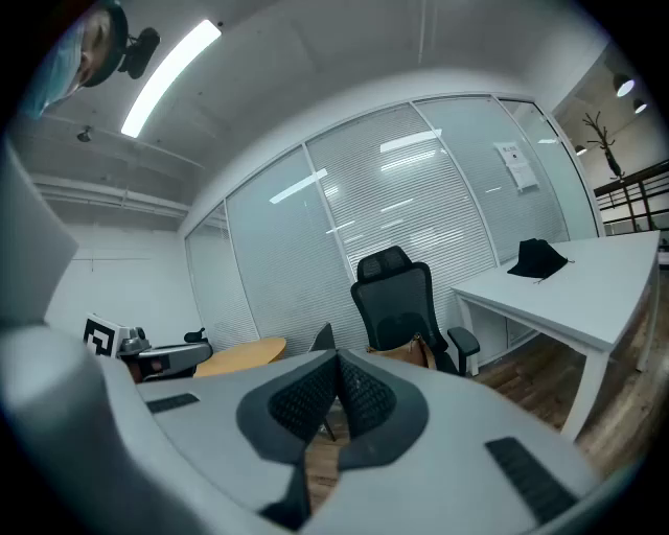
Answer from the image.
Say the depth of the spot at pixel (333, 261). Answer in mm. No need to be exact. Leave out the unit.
1212
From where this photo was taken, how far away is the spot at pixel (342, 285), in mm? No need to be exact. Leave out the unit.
1198
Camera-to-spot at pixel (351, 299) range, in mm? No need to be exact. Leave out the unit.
1181
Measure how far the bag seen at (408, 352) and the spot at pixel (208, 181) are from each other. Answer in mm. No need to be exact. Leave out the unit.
2725
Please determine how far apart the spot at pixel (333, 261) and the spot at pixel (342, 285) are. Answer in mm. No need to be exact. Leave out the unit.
196
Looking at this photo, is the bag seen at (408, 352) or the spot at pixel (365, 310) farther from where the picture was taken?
spot at pixel (365, 310)
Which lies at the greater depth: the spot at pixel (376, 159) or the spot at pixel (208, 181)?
spot at pixel (208, 181)
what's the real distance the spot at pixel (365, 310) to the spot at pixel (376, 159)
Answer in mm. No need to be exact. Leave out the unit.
1166
